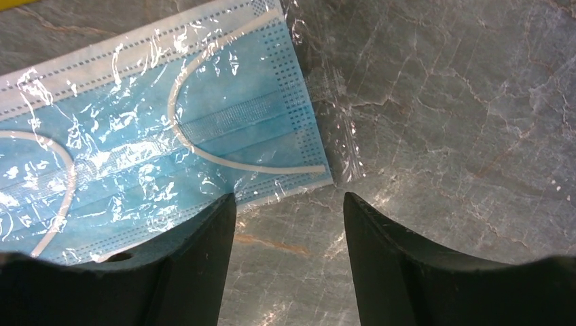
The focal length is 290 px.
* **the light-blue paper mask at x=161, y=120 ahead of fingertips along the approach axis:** 0.017m
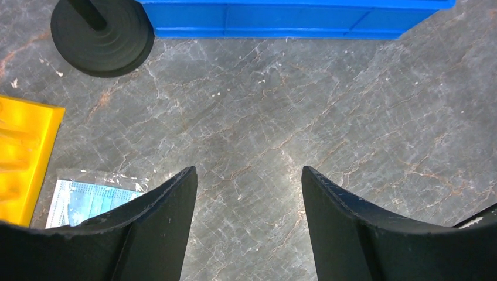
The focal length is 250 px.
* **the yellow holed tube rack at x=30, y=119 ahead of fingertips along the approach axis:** 0.112m
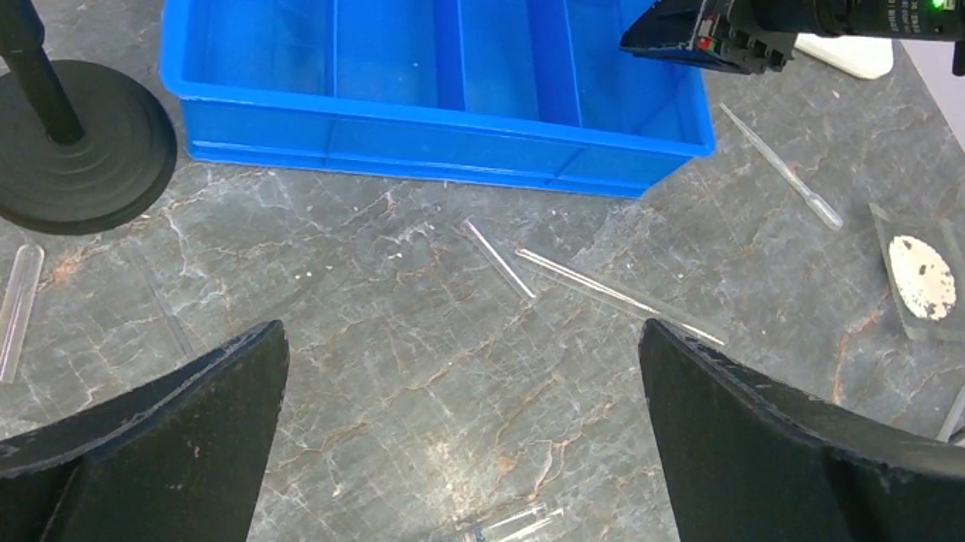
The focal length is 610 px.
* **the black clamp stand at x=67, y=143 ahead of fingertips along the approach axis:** 0.192m
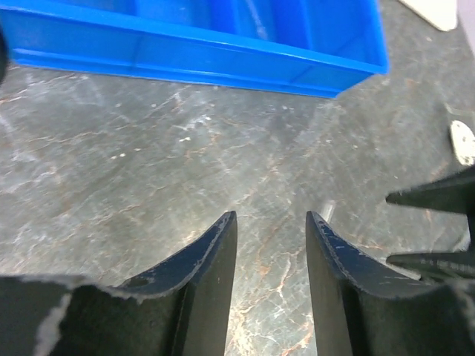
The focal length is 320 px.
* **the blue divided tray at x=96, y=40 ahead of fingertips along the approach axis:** 0.144m
